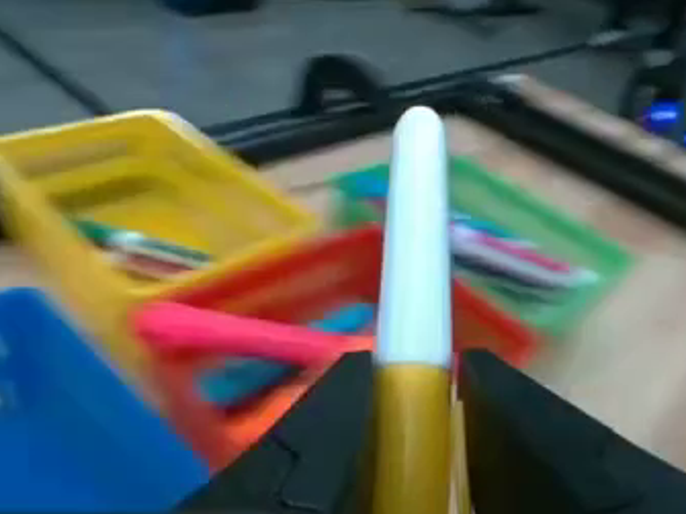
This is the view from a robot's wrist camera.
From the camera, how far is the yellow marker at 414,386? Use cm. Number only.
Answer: 9.6
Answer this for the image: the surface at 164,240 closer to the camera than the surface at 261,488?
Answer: No
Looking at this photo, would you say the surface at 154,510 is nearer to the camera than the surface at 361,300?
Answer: Yes
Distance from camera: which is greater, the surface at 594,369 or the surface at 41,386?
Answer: surface at 594,369
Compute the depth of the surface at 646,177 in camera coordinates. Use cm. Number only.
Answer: 58.8
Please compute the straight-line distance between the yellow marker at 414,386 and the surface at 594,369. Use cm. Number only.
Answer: 32.0
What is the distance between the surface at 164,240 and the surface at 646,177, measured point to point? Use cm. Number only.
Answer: 42.8
